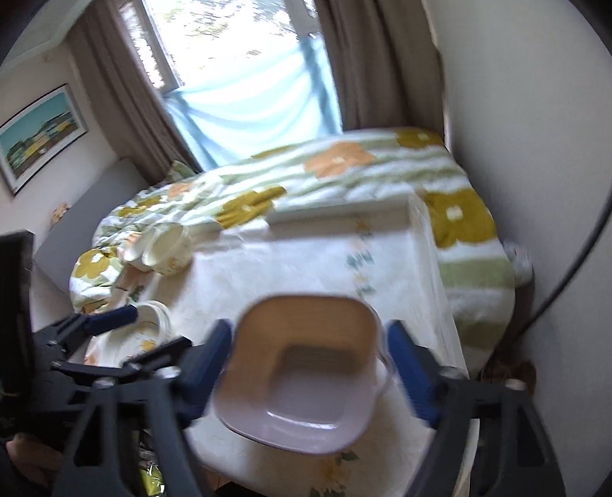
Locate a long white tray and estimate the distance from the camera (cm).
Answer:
[339, 216], 39.2 cm

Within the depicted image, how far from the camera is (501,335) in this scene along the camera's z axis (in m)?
0.385

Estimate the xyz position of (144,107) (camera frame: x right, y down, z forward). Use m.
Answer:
(-1.114, -0.995, 1.188)

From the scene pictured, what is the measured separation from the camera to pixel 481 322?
15.23 inches

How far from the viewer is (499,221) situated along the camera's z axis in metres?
0.650

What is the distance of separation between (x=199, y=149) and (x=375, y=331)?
1813 millimetres

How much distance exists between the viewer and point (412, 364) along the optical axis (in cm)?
8.0

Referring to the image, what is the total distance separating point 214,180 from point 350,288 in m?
1.056

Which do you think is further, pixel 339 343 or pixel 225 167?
pixel 225 167

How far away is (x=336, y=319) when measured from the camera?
233mm

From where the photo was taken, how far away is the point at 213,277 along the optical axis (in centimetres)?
39.3

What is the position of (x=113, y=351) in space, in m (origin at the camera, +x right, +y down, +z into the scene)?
(-0.338, 0.175, 0.295)

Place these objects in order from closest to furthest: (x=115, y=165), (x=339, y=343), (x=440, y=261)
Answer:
(x=339, y=343) < (x=440, y=261) < (x=115, y=165)

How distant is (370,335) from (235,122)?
5.310ft

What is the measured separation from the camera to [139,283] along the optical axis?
46.1 cm

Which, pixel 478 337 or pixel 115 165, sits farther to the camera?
pixel 115 165

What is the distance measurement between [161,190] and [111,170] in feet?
1.632

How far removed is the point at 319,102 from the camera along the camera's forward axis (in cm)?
128.7

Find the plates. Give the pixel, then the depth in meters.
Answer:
(145,331), 0.319 meters

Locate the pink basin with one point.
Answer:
(304, 386)
